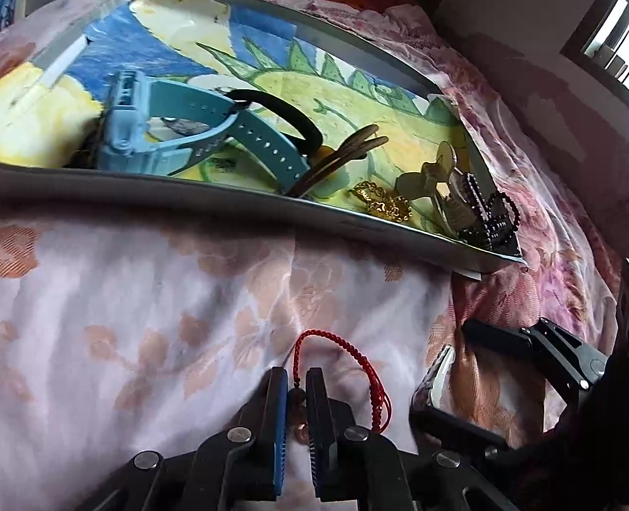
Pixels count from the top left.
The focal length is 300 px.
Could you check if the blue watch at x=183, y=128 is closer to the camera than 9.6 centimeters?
No.
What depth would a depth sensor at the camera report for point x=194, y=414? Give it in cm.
8.1 centimeters.
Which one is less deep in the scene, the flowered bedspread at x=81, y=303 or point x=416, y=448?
The flowered bedspread at x=81, y=303.
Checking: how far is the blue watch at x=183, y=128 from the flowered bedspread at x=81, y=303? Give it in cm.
10.4 centimeters.
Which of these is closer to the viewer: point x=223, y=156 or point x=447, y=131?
Point x=223, y=156.
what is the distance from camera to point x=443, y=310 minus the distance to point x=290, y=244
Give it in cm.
5.6 centimeters.
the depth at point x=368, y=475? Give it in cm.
5.4 centimeters.
